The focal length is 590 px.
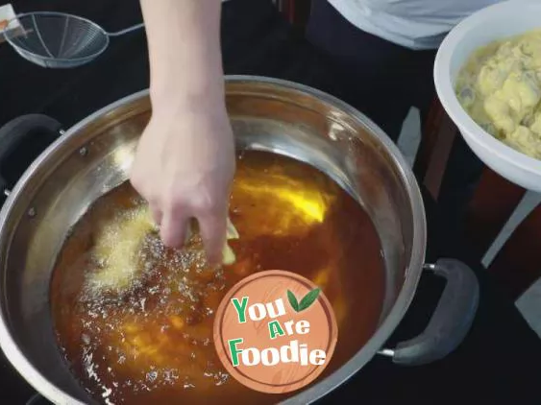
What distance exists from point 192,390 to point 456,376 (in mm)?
211

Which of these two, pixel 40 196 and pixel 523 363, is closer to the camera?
pixel 523 363

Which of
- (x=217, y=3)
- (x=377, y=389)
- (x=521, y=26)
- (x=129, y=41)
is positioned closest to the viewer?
(x=217, y=3)

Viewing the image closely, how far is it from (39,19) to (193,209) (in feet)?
1.53

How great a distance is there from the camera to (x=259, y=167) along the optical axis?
614 millimetres

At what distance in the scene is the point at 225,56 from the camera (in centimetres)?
68

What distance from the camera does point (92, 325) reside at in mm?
505

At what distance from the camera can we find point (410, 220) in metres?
0.50

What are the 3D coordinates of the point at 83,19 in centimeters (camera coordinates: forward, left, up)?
(70, 22, 22)

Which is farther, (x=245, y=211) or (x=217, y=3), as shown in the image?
(x=245, y=211)

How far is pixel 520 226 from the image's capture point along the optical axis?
605 mm

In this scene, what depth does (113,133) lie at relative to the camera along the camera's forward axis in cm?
60

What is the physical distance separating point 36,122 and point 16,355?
9.4 inches

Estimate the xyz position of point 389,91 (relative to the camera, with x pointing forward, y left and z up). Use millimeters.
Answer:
(715, -145, 135)

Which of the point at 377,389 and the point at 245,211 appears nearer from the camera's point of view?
the point at 377,389

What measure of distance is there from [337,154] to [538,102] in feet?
0.64

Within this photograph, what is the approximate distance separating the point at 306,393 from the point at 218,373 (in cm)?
11

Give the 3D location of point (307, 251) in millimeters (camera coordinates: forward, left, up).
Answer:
(542, -34, -45)

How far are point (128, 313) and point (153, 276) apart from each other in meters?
0.04

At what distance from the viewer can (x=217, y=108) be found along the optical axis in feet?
1.23

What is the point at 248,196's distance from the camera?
0.58 meters

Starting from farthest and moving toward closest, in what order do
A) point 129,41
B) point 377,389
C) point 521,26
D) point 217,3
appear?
1. point 129,41
2. point 521,26
3. point 377,389
4. point 217,3

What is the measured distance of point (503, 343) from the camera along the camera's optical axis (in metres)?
0.49
